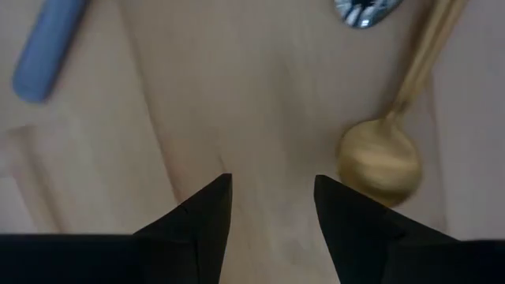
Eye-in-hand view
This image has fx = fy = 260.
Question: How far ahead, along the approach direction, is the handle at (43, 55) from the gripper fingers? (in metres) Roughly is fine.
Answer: Still 0.04 metres.

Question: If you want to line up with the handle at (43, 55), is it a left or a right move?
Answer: Looks like left.

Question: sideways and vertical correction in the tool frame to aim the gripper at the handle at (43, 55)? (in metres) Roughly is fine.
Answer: The gripper should go 0.11 metres to the left and 0.05 metres up.

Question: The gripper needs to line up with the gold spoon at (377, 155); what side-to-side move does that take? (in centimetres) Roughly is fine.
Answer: It's 4 centimetres to the right.

